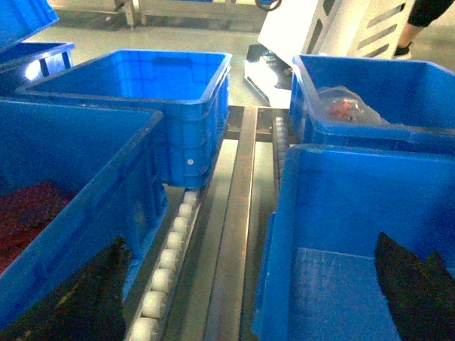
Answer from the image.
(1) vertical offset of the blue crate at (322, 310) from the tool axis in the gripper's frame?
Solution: 0.225 metres down
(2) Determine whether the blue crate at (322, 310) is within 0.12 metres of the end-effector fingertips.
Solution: no
